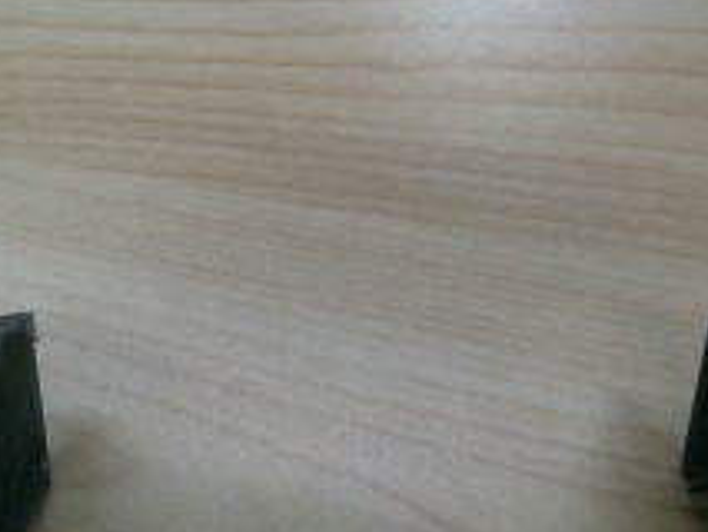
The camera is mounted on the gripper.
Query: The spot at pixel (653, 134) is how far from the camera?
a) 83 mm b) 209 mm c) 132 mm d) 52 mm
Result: c
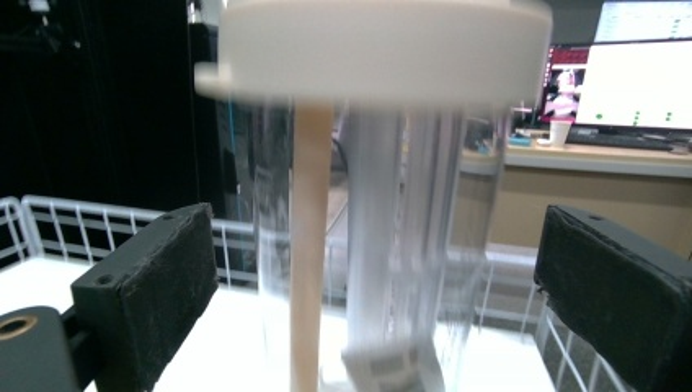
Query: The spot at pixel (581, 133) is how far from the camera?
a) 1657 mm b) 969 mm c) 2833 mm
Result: a
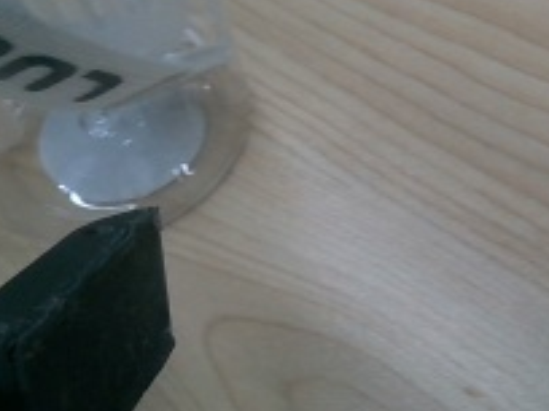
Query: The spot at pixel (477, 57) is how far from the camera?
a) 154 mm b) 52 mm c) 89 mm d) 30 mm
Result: a
